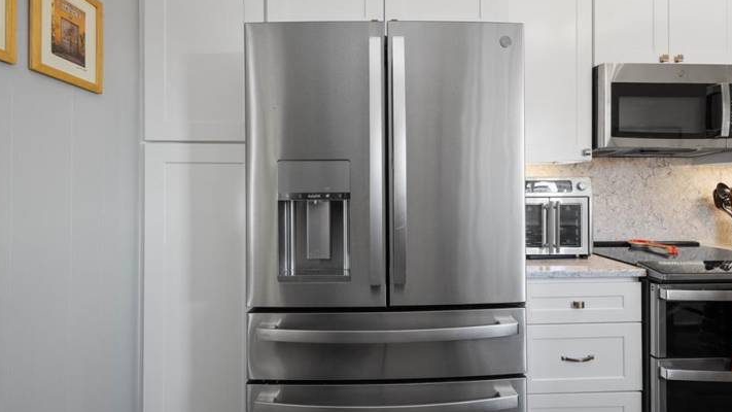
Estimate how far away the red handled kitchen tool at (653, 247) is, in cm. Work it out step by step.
Edges: (627, 241), (678, 252)
Real span across the view ≈ 24.6 cm
Span in pixels = sqrt((678 - 627)^2 + (252 - 241)^2) = 52 px
Focal length ≈ 490 px
Depth = focal length * real span / span in pixels = 490 * 24.6 / 52 = 231.8 cm
